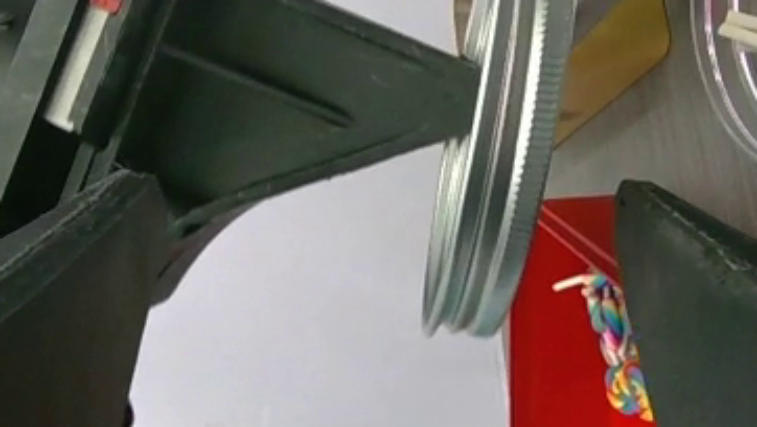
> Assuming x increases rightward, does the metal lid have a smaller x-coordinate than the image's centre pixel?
No
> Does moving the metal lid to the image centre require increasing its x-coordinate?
No
